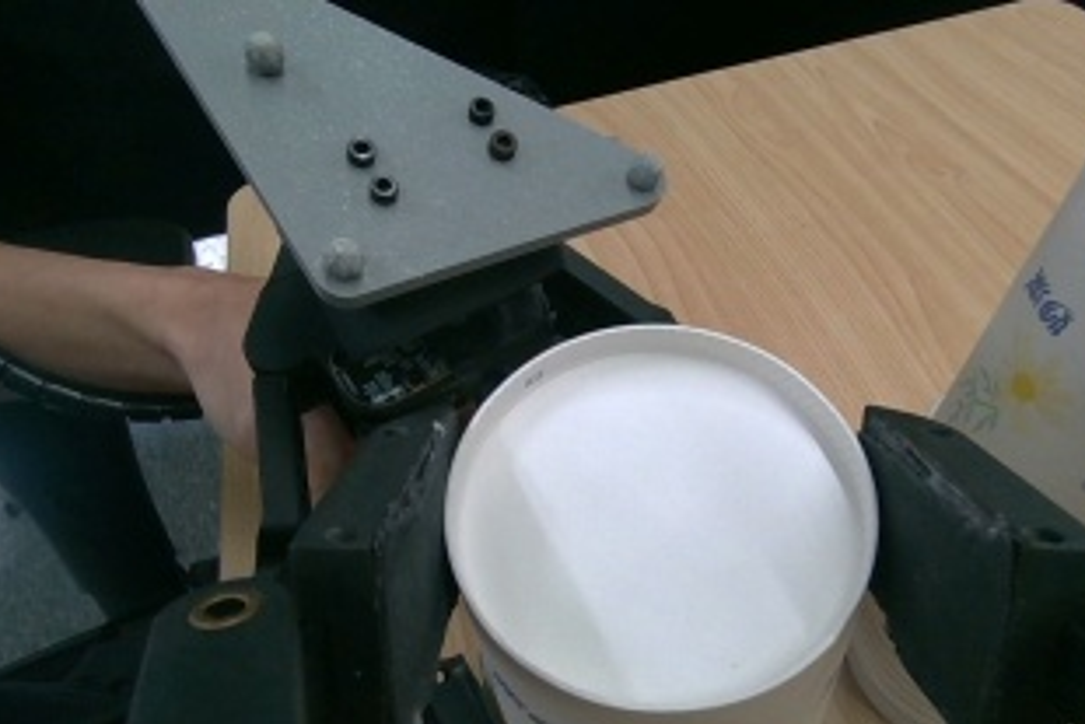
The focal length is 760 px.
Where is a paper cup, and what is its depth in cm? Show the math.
Location: (659, 491)
Opposite edges: (460, 582), (866, 582)
Size in pixels = 866 - 460 = 406 px
True size: about 4.3 cm
Distance = focal length * true size / size in pixels = 760 * 4.3 / 406 = 8.0 cm
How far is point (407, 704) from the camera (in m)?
0.075
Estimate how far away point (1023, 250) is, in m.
0.379
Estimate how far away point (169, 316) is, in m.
0.219
